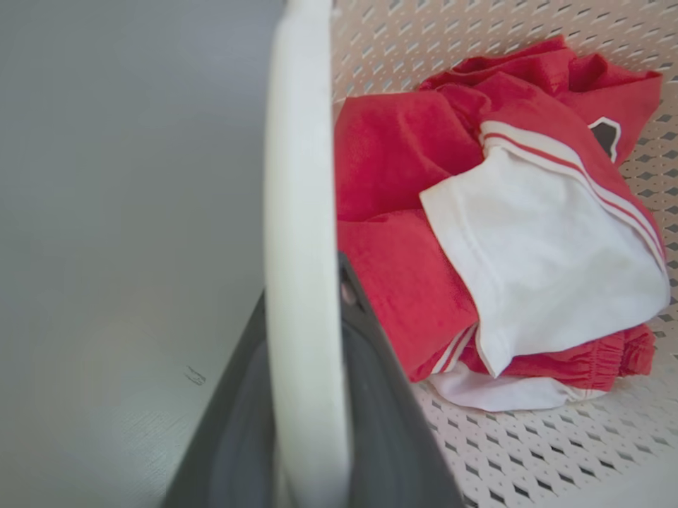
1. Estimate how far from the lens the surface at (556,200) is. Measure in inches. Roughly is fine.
approx. 6 inches
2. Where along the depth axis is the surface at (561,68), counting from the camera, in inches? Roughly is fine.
approx. 6 inches
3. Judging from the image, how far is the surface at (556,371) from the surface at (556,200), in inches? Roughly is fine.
approx. 3 inches
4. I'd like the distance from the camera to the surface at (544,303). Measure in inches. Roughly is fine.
approx. 6 inches
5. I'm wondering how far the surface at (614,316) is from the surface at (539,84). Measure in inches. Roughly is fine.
approx. 4 inches
